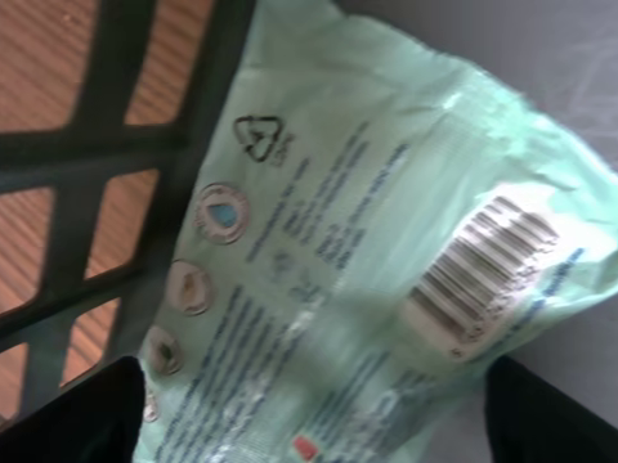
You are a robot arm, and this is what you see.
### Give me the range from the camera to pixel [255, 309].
3.8 in.

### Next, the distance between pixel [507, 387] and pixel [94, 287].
3.6 in.

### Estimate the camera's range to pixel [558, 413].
2.6 in.

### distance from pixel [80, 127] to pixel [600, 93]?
3.5 in.

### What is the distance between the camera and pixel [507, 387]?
3.2 in.

